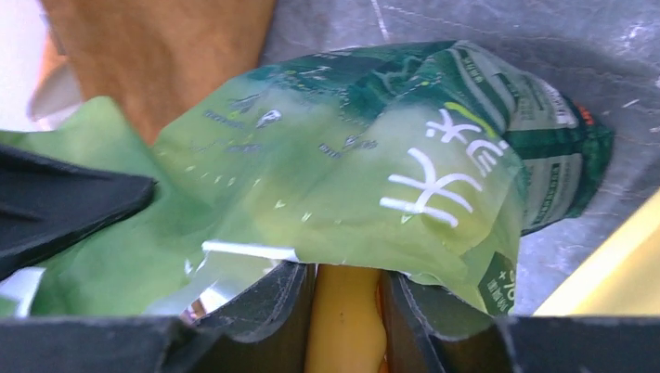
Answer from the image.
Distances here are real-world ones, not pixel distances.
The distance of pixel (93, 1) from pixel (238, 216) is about 13.1 inches.
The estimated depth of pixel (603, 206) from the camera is 9.4 inches.
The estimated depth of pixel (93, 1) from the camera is 14.3 inches.
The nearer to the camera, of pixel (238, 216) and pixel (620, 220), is pixel (238, 216).
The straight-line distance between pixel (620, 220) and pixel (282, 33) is 16.4 inches.
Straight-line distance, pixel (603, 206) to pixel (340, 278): 8.3 inches.
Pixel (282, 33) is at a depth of 19.8 inches.
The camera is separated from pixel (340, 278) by 4.4 inches.
